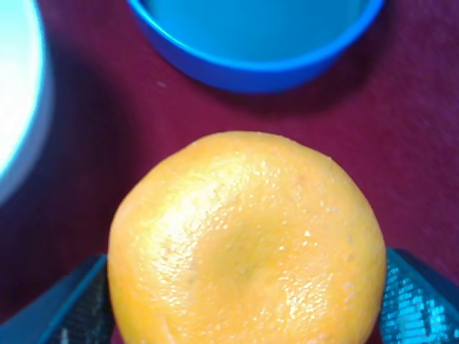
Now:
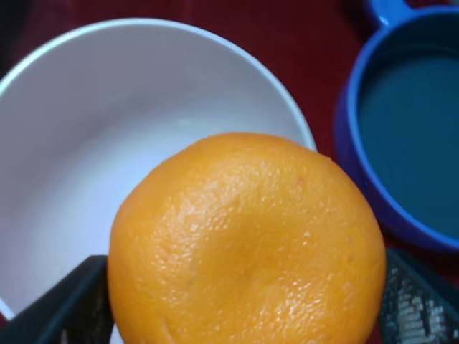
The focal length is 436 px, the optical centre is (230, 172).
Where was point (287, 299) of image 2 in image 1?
moved
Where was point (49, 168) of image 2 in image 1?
out of view
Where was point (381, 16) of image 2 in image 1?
out of view
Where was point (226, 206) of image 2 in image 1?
moved
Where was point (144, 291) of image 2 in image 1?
moved
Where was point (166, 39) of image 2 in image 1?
out of view
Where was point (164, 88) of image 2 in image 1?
out of view
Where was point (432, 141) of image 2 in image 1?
out of view
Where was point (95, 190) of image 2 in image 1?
out of view
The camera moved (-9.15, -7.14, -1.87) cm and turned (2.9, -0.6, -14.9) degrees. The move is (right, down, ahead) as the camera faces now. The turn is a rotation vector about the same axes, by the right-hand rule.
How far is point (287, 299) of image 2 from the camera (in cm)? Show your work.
Match in image 1: it moved, so can't triangulate
Depth ≈ 8.9 cm
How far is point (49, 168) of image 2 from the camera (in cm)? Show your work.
Match in image 1: out of view, so can't triangulate
Depth ≈ 22.0 cm
